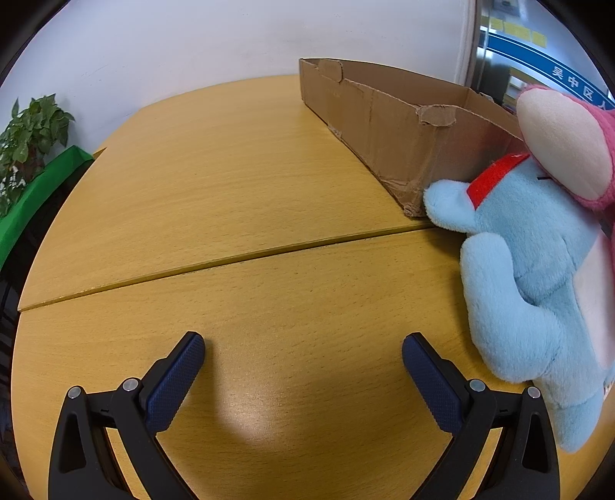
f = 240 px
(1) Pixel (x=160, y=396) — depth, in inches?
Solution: 2.4 inches
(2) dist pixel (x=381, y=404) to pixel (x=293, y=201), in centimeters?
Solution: 14.3 centimeters
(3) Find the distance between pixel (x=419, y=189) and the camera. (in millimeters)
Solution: 142 millimeters
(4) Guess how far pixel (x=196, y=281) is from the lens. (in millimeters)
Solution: 130 millimeters
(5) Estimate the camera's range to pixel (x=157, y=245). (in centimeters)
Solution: 14.6 centimeters
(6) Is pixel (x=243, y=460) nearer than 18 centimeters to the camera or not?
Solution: yes
